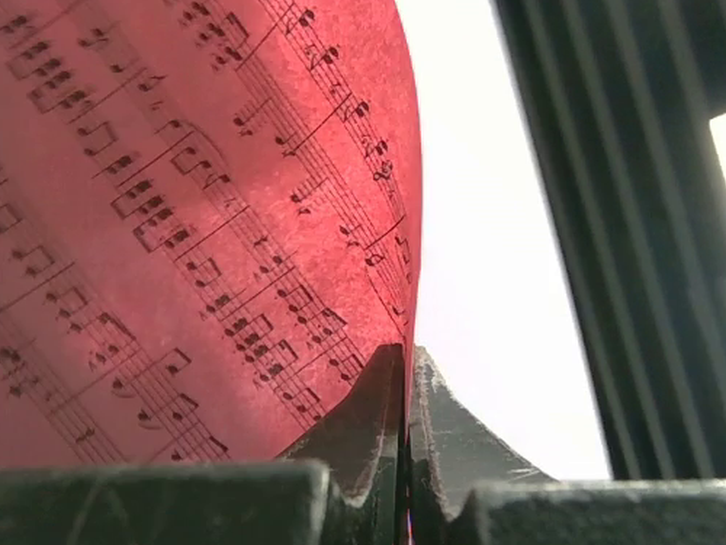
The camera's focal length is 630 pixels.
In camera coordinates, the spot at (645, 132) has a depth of 1.48 m.
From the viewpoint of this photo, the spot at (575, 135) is 1.70 m away.
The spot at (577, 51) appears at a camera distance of 1.61 m.
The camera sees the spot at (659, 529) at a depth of 0.03 m.
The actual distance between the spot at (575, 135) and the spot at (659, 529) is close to 1.81 m.
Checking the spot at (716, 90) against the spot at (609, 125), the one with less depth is the spot at (716, 90).
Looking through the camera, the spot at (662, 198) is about 1.48 m away.
